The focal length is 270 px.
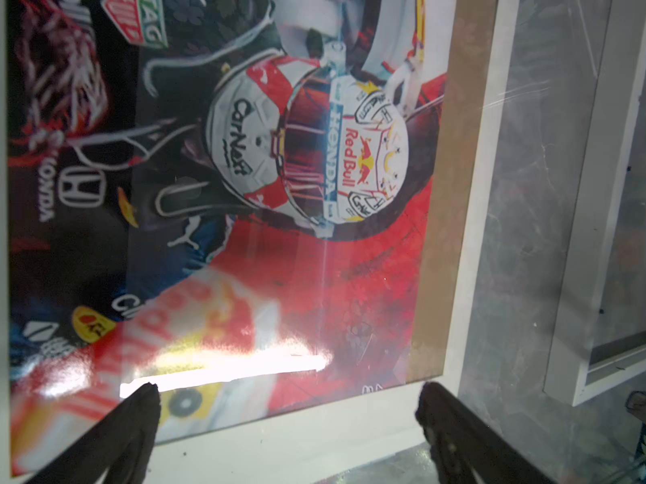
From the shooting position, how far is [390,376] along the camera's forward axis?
0.634 ft

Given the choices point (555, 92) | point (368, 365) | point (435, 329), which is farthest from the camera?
point (555, 92)

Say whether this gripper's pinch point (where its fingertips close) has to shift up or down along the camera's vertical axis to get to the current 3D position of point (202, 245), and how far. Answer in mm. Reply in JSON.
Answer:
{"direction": "up", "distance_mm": 51}

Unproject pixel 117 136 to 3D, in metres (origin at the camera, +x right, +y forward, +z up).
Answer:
(-0.081, 0.098, 0.039)

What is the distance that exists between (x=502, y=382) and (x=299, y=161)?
282 millimetres

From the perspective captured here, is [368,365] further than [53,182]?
Yes

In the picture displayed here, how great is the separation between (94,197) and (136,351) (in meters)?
0.063

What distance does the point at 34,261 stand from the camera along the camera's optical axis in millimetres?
88

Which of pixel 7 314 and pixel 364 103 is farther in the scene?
pixel 364 103

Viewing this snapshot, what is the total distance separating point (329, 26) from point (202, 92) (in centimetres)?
7.5

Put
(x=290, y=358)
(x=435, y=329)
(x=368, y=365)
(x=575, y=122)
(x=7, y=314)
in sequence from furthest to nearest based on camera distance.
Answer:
1. (x=575, y=122)
2. (x=435, y=329)
3. (x=368, y=365)
4. (x=290, y=358)
5. (x=7, y=314)

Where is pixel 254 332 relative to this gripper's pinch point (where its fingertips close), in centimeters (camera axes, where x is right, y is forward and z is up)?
(-2.5, 4.4, 0.8)

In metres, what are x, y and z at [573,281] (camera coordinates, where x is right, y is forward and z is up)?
(0.254, 0.306, -0.038)

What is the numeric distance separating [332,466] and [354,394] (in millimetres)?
47

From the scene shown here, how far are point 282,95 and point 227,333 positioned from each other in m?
0.112

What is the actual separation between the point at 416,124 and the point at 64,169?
18.2cm

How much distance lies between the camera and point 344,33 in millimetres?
144

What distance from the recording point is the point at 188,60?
108 millimetres

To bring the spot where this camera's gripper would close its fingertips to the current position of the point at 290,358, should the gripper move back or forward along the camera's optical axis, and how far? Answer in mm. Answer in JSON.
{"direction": "forward", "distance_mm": 57}

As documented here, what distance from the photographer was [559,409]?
351 millimetres

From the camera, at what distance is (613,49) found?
0.971ft

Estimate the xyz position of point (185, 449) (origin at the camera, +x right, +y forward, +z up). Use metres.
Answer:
(-0.068, 0.125, -0.096)

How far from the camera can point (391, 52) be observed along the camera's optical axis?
16.1 centimetres

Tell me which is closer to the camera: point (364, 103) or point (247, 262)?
point (247, 262)

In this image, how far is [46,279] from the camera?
9.0cm

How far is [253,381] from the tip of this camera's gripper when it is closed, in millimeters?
57

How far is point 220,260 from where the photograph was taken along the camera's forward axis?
0.124 metres
